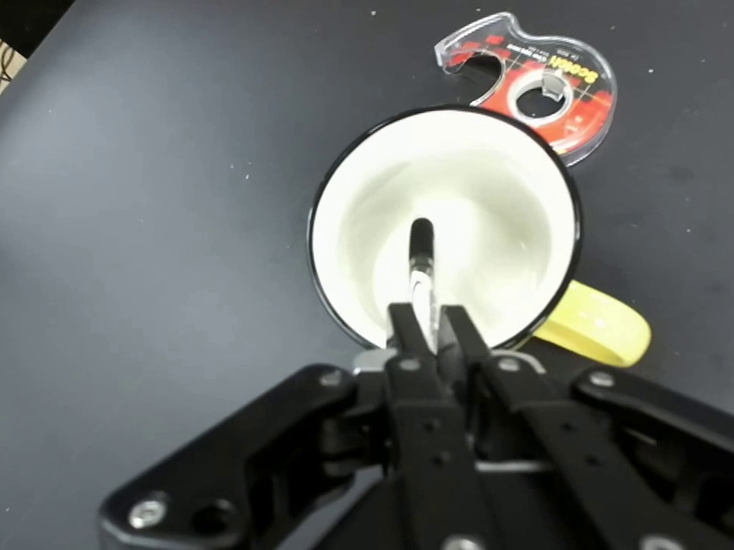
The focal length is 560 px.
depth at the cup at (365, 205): 21.2 centimetres
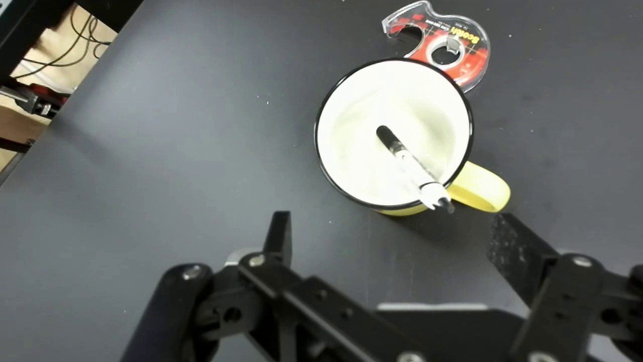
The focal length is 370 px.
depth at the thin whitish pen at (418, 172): 20.9 centimetres
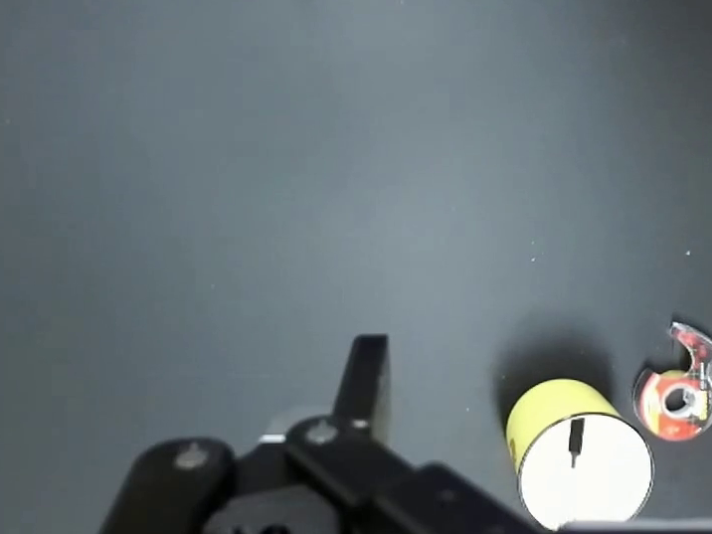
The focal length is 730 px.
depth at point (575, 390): 52.6 centimetres
